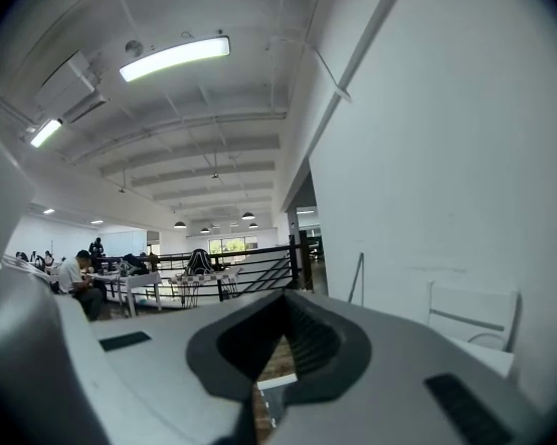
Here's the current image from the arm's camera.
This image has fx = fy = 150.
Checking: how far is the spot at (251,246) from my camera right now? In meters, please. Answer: The depth is 4.66 meters.
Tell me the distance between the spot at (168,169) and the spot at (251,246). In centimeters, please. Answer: Best guess: 343 centimeters.
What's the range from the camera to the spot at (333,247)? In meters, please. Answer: It's roughly 1.37 meters from the lens.
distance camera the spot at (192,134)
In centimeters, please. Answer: It's 276 centimeters away.
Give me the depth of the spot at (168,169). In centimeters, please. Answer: Approximately 378 centimeters.
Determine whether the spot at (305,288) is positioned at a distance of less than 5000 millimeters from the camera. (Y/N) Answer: Y
